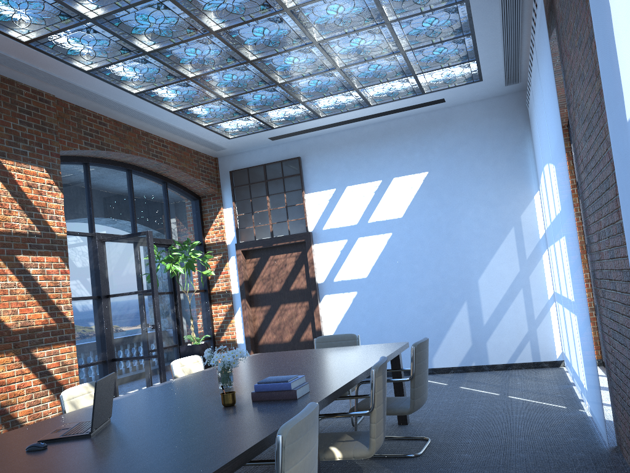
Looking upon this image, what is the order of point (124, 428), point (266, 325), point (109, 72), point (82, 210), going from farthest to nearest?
point (266, 325) → point (82, 210) → point (109, 72) → point (124, 428)

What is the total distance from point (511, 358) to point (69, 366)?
5868 millimetres

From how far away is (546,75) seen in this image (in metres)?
4.77

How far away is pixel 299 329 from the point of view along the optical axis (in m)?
9.12

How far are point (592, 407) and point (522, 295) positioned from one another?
3266mm

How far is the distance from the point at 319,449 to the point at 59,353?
357 cm

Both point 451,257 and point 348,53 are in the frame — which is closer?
point 348,53

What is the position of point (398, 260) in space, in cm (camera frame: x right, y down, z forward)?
(130, 4, 851)

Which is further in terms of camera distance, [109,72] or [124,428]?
[109,72]

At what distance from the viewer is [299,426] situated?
2191 millimetres

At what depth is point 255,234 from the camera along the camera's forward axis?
932cm

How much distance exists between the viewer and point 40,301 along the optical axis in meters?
5.68

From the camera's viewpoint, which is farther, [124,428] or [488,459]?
[488,459]

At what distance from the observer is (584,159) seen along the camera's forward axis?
151 inches

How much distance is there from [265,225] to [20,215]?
168 inches

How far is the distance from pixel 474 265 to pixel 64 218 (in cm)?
559

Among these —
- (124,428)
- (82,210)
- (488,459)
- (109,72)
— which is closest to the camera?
(124,428)

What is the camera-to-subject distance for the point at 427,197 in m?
8.38

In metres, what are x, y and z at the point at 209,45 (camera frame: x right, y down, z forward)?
(-1.07, -2.14, 5.50)

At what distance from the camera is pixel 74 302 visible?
6.74m

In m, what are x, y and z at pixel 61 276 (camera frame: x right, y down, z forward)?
(-2.78, 0.20, 5.98)

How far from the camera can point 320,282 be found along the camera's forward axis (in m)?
8.95

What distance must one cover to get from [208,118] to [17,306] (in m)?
3.60
